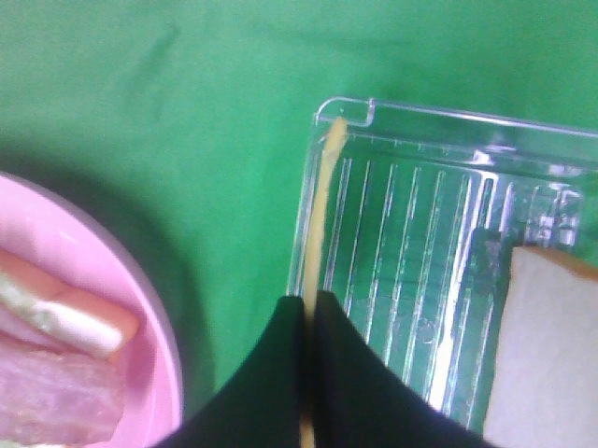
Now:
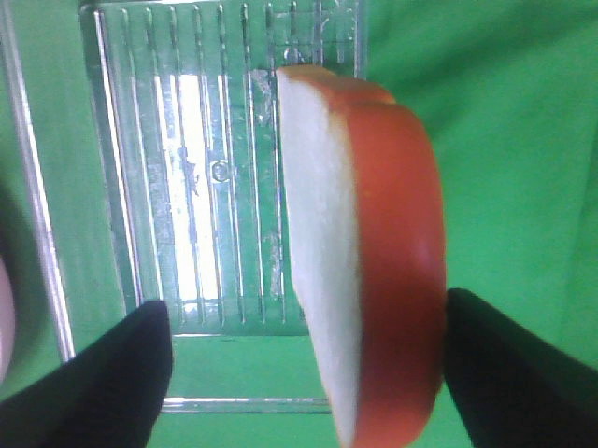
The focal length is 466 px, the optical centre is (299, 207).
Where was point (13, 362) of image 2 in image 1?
out of view
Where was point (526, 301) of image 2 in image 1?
out of view
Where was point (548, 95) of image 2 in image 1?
out of view
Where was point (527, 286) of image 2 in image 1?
out of view
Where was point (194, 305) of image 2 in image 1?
out of view
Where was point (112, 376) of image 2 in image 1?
on the gripper
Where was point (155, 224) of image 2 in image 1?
hidden
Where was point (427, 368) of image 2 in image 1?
moved
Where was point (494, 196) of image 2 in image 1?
out of view
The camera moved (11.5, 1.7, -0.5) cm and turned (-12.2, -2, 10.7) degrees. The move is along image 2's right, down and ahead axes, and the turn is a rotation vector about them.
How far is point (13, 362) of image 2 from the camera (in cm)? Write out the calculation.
In image 1: out of view, so can't triangulate
Estimated depth ~ 27.6 cm
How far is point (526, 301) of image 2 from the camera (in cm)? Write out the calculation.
In image 1: out of view, so can't triangulate
Estimated depth ~ 25.4 cm
